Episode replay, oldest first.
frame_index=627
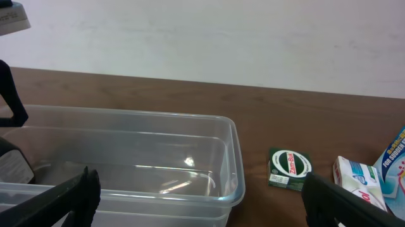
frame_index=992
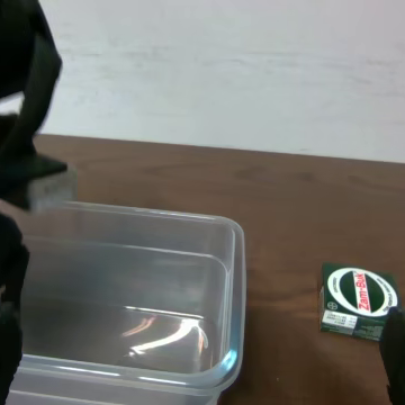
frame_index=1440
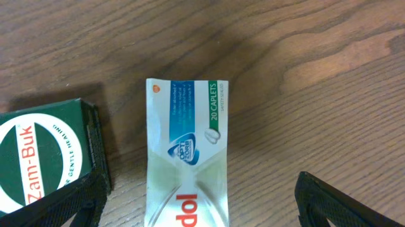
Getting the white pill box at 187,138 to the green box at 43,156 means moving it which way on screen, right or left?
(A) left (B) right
A

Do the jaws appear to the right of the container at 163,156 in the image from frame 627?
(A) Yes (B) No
A

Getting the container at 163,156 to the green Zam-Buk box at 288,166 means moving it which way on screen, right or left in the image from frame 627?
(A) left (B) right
B

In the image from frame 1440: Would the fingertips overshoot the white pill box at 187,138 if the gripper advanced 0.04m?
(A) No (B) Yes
B

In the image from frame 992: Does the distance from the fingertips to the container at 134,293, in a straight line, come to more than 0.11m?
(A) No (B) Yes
B

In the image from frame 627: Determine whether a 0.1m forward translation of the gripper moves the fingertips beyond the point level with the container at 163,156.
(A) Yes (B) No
B

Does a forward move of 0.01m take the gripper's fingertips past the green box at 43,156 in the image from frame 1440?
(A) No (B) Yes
A

